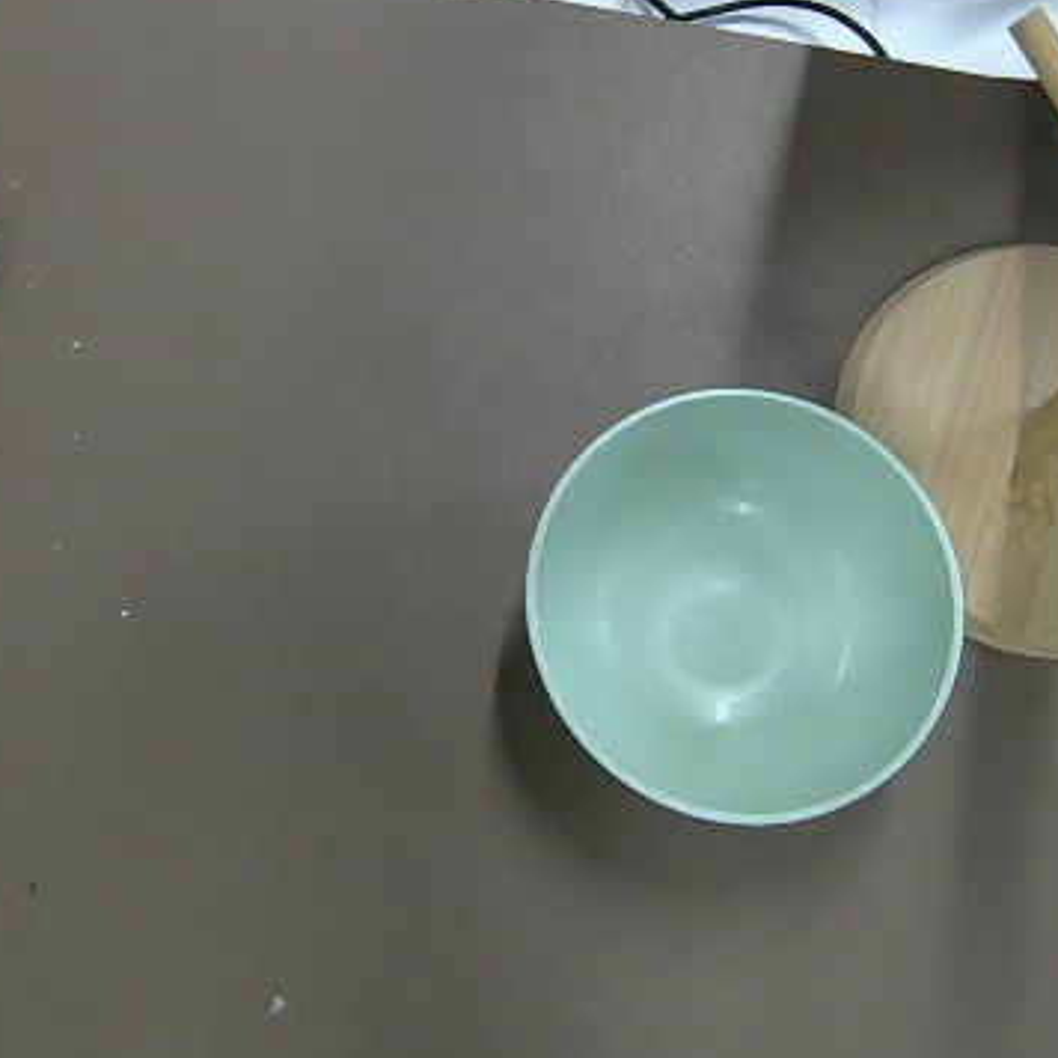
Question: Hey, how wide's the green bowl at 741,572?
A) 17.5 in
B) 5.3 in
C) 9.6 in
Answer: B) 5.3 in

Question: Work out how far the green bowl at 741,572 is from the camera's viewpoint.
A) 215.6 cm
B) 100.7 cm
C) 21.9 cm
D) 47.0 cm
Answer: D) 47.0 cm

